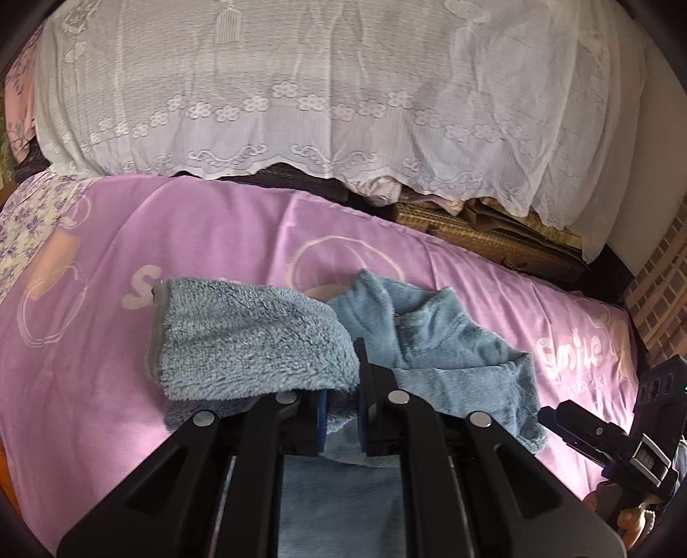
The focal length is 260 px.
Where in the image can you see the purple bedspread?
(215,241)

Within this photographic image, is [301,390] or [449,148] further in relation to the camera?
[449,148]

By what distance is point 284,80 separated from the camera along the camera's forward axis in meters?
0.378

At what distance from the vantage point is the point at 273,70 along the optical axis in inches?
14.26

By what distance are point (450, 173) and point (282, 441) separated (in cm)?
53.1

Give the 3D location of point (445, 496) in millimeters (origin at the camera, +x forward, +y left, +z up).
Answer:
(41, -23, -47)

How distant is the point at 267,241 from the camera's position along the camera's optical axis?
1.205 feet

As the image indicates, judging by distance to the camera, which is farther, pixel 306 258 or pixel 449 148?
pixel 449 148

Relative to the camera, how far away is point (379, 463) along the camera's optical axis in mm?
189

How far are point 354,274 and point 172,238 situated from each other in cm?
26.7

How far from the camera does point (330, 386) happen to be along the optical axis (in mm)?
89

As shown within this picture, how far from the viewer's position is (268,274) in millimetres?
330

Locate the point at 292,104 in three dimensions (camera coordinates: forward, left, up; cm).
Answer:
(41.2, 9.0, 33.8)

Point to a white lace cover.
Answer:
(326, 95)

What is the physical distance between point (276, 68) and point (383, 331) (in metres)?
0.488

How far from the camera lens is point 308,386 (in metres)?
0.085

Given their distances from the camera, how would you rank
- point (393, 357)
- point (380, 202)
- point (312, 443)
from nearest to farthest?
point (312, 443)
point (393, 357)
point (380, 202)

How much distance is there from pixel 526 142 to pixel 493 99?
0.111 metres

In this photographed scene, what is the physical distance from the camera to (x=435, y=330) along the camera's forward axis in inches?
12.20
